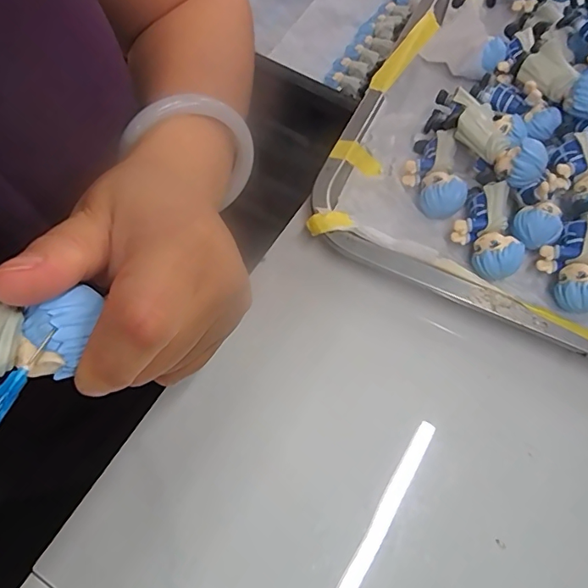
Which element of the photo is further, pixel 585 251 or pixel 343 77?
pixel 343 77

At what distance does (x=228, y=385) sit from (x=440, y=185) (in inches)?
6.68

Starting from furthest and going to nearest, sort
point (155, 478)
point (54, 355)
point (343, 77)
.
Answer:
point (343, 77), point (155, 478), point (54, 355)

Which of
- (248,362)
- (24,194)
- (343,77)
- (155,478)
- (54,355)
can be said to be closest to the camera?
(54,355)

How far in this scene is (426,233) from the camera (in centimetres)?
29.4

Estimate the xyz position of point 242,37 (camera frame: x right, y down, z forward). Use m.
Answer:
(-0.031, -0.156, 0.287)

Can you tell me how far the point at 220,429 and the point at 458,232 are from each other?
0.18m

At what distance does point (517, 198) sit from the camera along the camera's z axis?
289 millimetres

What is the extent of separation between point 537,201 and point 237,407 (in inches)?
8.28

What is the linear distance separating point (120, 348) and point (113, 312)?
10 mm

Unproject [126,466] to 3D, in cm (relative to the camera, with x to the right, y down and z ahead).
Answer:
(-8.7, 8.9, 24.9)

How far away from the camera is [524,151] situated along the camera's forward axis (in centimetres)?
26.3

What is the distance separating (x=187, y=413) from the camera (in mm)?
265

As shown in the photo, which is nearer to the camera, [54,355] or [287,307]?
[54,355]

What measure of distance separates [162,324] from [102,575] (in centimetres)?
17.2

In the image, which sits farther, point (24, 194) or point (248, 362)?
point (248, 362)

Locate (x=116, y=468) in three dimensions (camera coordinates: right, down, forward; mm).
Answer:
(-91, 90, 247)

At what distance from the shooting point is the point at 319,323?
0.932 feet

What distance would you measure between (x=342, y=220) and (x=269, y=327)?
3.01 inches

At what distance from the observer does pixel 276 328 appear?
28.2 cm

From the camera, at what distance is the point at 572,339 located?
9.68 inches

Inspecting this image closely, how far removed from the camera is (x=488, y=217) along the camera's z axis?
0.890 feet

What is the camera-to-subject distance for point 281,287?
28.8 centimetres
